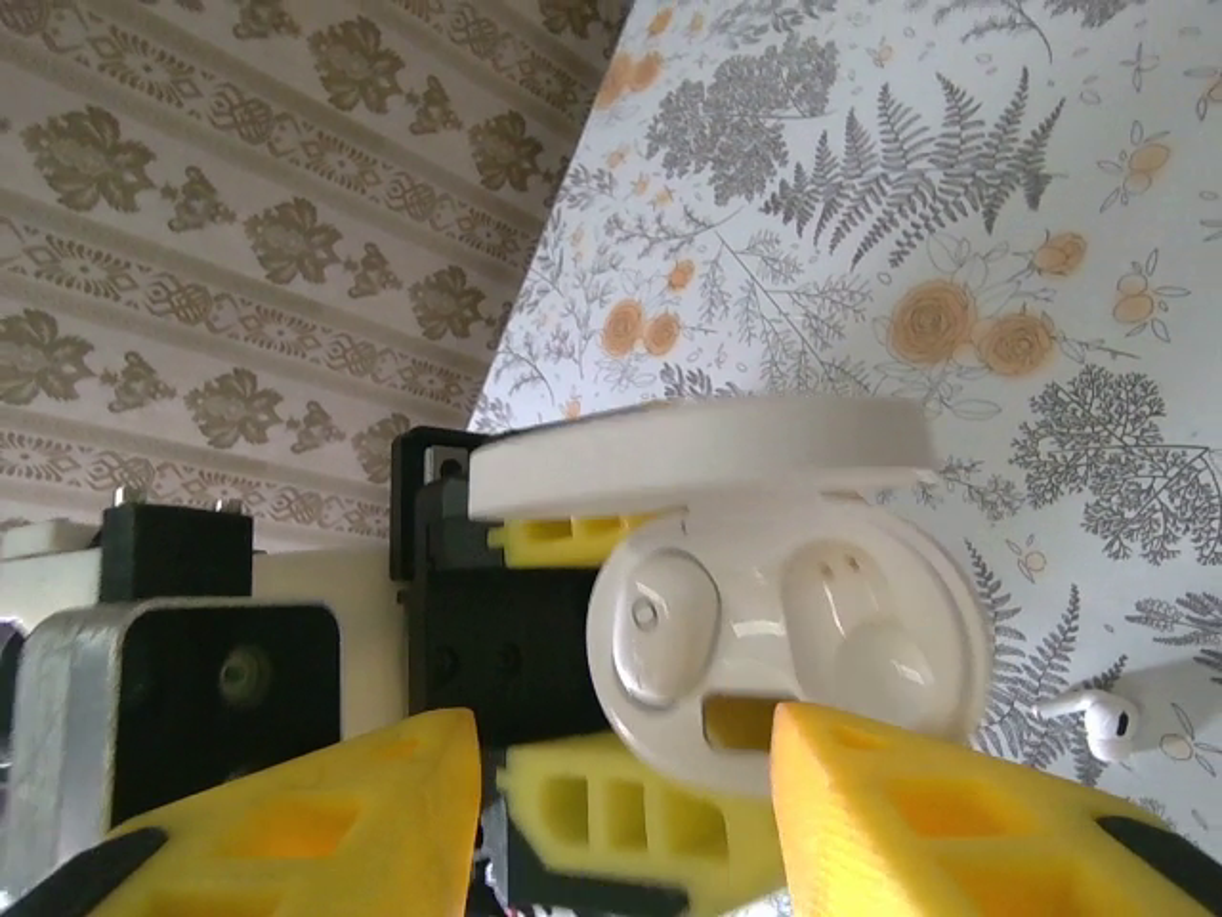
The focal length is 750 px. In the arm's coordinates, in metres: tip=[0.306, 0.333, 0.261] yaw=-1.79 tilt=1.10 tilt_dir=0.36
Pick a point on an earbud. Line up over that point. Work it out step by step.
Earbud: at (1110, 717)
Going straight down, the gripper lands at: (720, 744)
Error right in the picture ≈ -0.005 m, ignoring height (the point only appears right of the landing spot because of the viewpoint)
Error up in the picture ≈ 0.010 m
Picture right, in the arm's axes = (cos(yaw), sin(yaw)) = (cos(-1.79), sin(-1.79)) = (-0.217, -0.976)
Picture up, in the arm's axes = (-sin(yaw), cos(yaw)) = (0.976, -0.217)
Move = error right × picture right + error up × picture up = -0.005 × (-0.217, -0.976) + 0.010 × (0.976, -0.217) = (0.011, 0.003) m
Target = tip + move = (0.306, 0.333) + (0.011, 0.003) = (0.317, 0.336) m
Length of the move = √(0.011² + 0.003²) = 0.011 m
Already lined up (within 0.02 m)? 0.011 < 0.02, so yes
